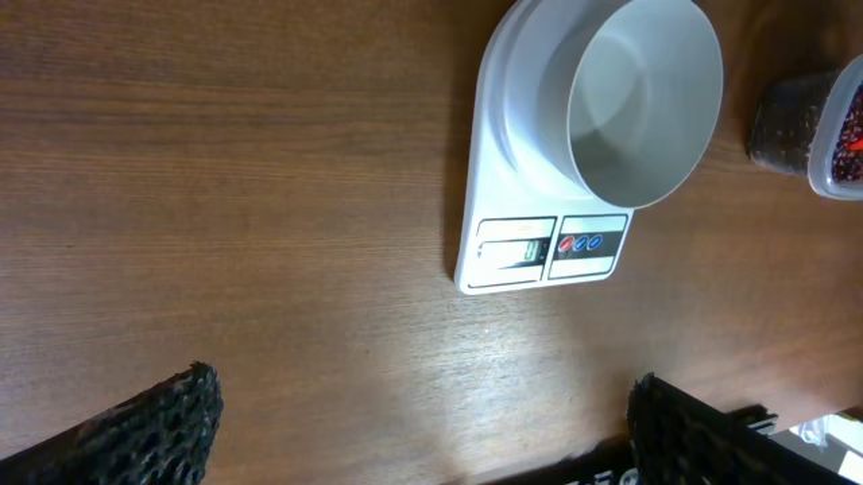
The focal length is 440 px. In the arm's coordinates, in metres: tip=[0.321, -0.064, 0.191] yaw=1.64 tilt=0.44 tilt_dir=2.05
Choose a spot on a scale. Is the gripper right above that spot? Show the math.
Scale: at (544, 233)
Where the gripper would land: (303, 211)
Offset right in the picture ≈ 0.172 m
Offset up in the picture ≈ -0.027 m
Picture right, in the arm's axes = (cos(yaw), sin(yaw)) = (cos(1.64), sin(1.64)) = (-0.069, 0.998)
Picture up, in the arm's axes = (-sin(yaw), cos(yaw)) = (-0.998, -0.069)
Move = offset right × picture right + offset up × picture up = 0.172 × (-0.069, 0.998) + (-0.027) × (-0.998, -0.069) = (0.015, 0.174) m
Goal = tip + move = (0.321, -0.064) + (0.015, 0.174) = (0.336, 0.110) m
Length of the move = √(0.015² + 0.174²) = 0.175 m
Lined up (within 0.02 m)? 0.175 ≥ 0.02, so no
